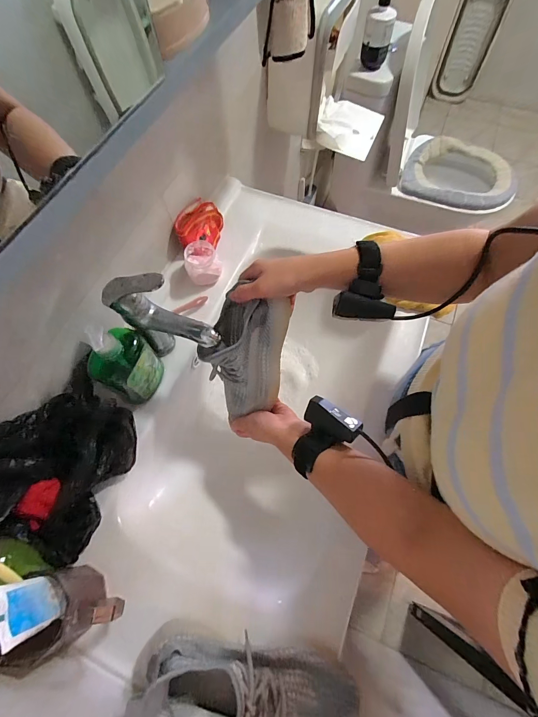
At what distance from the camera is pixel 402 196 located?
48.31 inches

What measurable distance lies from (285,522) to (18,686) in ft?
1.167

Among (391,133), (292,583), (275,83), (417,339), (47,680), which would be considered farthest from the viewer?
(391,133)

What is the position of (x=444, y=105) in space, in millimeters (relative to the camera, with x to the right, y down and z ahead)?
(1090, -1569, 2022)

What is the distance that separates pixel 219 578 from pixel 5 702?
0.232 meters

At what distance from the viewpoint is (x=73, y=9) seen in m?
1.251

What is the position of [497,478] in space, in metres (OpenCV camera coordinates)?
(0.138, 0.073, 0.198)

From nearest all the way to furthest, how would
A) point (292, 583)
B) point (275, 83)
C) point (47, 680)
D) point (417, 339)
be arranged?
point (47, 680) → point (292, 583) → point (417, 339) → point (275, 83)

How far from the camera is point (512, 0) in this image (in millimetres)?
1597

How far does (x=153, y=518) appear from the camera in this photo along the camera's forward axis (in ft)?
1.633

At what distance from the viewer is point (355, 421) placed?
404 mm

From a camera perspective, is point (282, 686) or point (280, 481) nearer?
point (282, 686)

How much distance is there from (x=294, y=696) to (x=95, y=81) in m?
2.074

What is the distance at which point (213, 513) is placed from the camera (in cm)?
53.6

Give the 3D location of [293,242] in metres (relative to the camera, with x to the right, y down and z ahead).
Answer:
(0.049, -0.234, 0.658)

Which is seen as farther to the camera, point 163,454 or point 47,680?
point 163,454

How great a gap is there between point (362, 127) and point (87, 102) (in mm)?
1358

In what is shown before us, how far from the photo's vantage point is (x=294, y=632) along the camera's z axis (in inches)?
16.02

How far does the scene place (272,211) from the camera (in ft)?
2.208

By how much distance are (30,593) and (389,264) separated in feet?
1.675

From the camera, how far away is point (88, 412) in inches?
18.00

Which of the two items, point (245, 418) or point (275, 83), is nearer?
point (245, 418)

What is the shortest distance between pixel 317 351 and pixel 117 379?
38.9 cm
